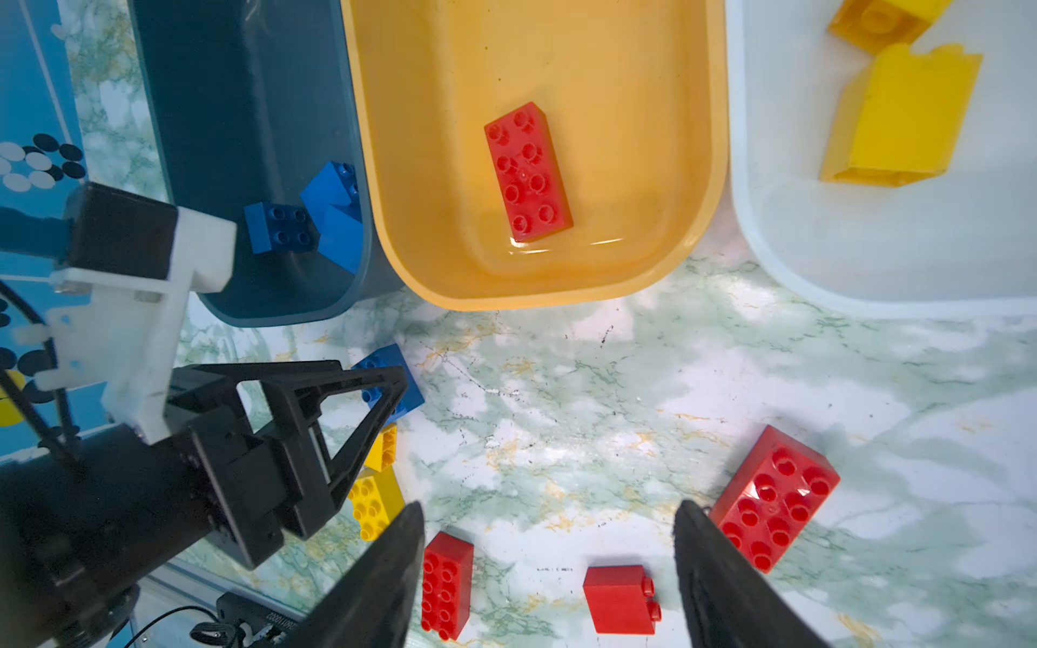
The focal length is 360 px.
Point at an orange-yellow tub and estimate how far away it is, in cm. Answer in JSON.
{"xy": [617, 66], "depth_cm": 19.6}
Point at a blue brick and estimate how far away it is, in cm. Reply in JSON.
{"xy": [278, 223], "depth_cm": 26.7}
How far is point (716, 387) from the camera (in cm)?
20.4
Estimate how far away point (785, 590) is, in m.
0.206
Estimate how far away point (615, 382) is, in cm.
22.2
